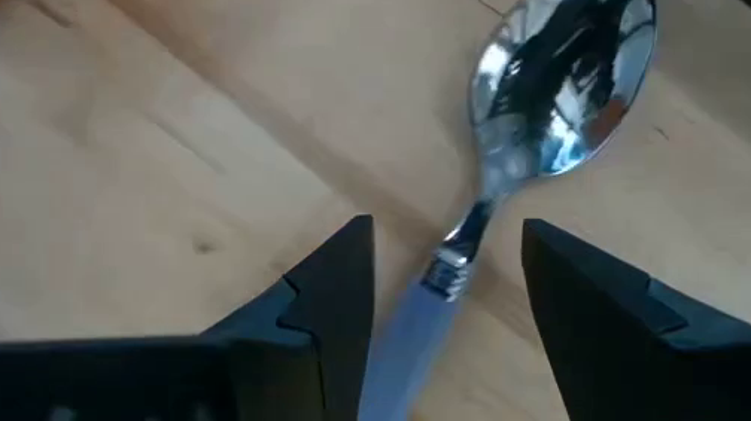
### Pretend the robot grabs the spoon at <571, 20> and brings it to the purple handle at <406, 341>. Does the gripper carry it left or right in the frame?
left

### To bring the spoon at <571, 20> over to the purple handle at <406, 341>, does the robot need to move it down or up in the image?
down

